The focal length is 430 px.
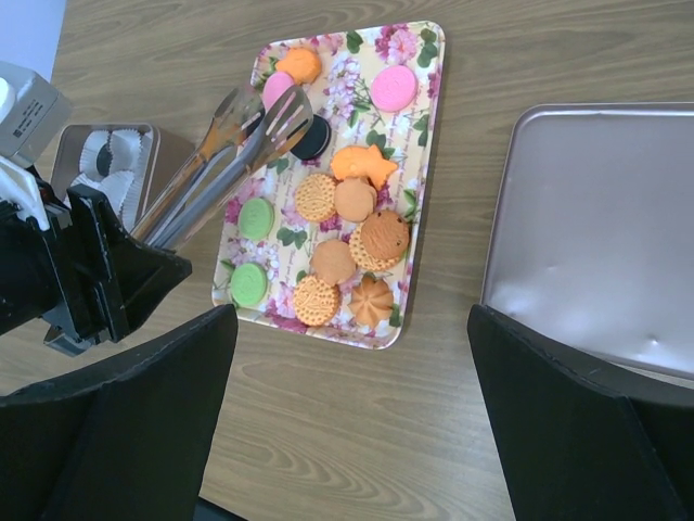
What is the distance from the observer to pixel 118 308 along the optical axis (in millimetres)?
260

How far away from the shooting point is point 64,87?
652 millimetres

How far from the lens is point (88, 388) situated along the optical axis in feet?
0.237

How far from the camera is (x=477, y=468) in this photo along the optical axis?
0.328m

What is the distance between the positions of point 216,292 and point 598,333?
13.82 inches

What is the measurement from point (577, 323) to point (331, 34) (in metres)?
0.349

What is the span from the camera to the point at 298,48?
43.5 cm

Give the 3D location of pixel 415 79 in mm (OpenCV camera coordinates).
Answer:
(58, -167, 384)

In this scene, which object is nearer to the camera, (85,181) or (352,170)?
(352,170)

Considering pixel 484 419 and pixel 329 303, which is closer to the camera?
pixel 484 419

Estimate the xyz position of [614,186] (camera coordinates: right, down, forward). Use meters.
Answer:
(0.193, -0.057, 0.310)

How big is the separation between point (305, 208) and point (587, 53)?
267 millimetres

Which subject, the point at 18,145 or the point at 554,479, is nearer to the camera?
the point at 554,479

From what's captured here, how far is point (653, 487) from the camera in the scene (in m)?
0.060

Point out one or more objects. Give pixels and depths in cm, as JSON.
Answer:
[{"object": "tray", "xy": [411, 142], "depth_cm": 38.3}]

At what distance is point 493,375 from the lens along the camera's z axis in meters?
0.125

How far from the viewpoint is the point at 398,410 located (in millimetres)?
361

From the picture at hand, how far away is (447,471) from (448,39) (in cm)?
37.3
